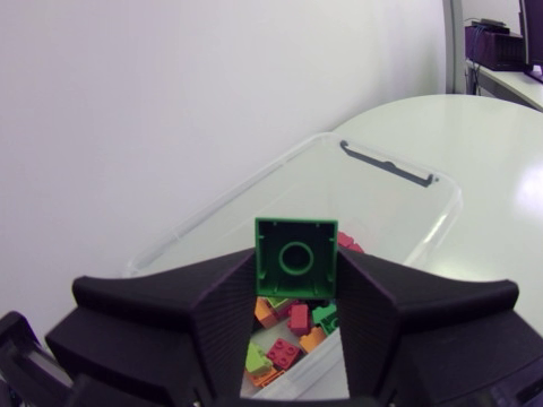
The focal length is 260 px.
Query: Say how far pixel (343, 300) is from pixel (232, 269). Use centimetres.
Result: 4.2 cm
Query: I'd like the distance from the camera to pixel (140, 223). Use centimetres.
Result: 45.0 cm
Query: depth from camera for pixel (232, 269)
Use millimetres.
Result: 73 mm
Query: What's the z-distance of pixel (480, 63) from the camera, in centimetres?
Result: 79.9 cm
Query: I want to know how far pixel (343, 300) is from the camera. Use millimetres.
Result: 85 mm
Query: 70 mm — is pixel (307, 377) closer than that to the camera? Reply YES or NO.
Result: NO
